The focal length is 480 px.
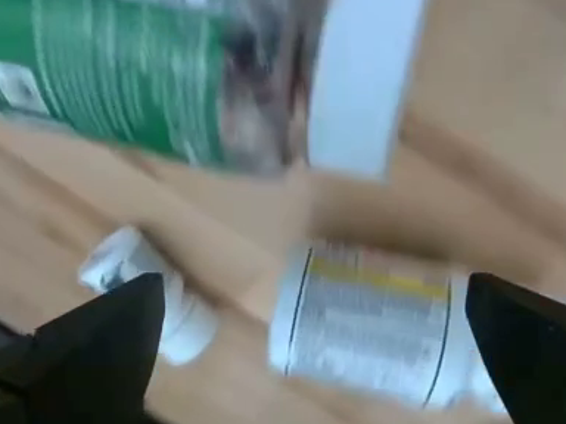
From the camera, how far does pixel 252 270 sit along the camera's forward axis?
224mm

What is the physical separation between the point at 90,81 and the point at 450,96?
101mm

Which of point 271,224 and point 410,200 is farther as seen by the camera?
point 271,224

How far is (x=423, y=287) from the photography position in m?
0.161

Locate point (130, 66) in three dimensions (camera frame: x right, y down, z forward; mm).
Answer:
(-31, -29, 96)

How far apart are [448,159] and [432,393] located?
76mm

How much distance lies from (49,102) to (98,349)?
2.48 inches

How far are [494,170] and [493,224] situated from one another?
0.022m

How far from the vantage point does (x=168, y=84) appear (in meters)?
0.095

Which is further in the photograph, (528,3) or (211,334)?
(211,334)

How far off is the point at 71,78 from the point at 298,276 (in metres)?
0.092

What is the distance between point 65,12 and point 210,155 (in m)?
0.041

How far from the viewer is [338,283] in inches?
6.35

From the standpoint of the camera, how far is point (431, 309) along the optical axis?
0.513 ft

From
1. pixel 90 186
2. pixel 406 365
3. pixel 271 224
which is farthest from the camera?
pixel 90 186

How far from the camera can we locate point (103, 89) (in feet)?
0.330

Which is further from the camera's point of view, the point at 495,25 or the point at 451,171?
the point at 451,171

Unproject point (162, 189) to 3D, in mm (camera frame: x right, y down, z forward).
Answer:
(-53, -10, 210)

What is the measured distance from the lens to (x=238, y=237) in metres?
0.214

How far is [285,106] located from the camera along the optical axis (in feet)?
0.321

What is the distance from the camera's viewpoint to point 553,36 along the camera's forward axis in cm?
12.5

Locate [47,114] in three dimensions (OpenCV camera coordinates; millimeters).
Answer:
(-56, -23, 112)

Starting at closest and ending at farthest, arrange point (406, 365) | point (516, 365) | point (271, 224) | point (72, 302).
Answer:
1. point (516, 365)
2. point (406, 365)
3. point (271, 224)
4. point (72, 302)
